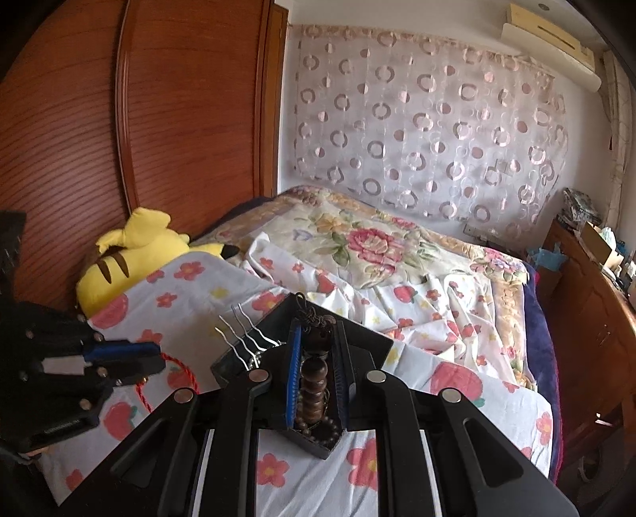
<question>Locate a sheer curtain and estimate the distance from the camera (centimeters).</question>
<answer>(x=417, y=119), 146.2 cm</answer>
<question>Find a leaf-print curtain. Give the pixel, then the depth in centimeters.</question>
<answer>I can't tell, because I don't see any leaf-print curtain.</answer>
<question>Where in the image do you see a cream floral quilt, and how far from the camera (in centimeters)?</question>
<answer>(x=358, y=247), 98.8 cm</answer>
